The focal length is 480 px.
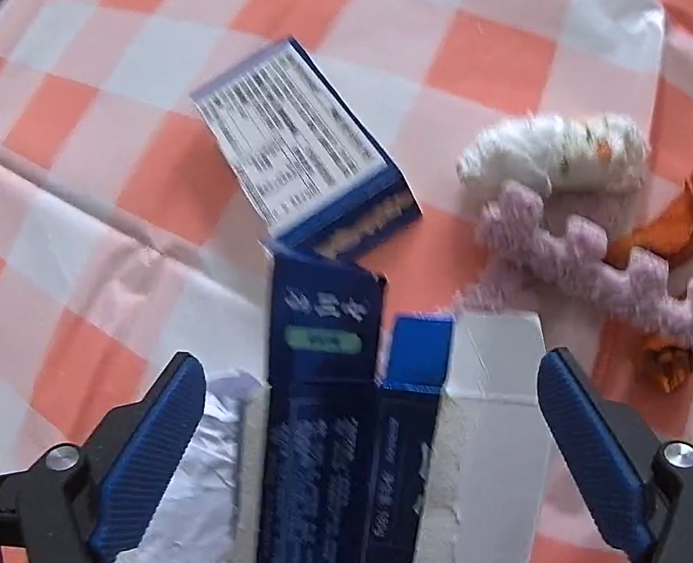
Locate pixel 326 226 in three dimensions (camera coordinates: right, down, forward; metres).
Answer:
(-0.008, -0.021, 0.185)

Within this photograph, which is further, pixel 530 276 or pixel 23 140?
pixel 23 140

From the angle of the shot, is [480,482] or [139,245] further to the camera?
[139,245]

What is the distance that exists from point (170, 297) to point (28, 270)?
9.1cm

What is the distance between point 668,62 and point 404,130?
15.1cm

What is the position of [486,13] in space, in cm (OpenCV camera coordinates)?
(7.3, -13.9, 21.7)

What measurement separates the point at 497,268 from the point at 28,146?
10.36 inches

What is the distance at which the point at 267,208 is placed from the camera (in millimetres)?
187

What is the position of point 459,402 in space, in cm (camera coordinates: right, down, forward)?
(3.5, 3.9, 14.7)

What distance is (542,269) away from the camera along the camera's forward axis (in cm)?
16.9

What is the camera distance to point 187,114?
223 millimetres

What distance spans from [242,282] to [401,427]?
89 millimetres

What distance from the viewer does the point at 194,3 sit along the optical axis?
9.47 inches

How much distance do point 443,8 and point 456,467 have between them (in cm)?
21.8

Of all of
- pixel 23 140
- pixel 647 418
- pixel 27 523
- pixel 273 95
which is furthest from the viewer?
pixel 23 140

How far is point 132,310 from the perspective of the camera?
0.669ft

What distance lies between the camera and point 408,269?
0.194m

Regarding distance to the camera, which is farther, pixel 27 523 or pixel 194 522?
pixel 194 522

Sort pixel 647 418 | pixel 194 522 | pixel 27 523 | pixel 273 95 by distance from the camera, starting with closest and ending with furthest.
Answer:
pixel 27 523, pixel 194 522, pixel 647 418, pixel 273 95

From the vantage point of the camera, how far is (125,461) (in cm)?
7.6

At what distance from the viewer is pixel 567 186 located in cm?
17.2

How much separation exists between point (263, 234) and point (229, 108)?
0.059 m

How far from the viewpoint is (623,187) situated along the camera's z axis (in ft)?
0.578
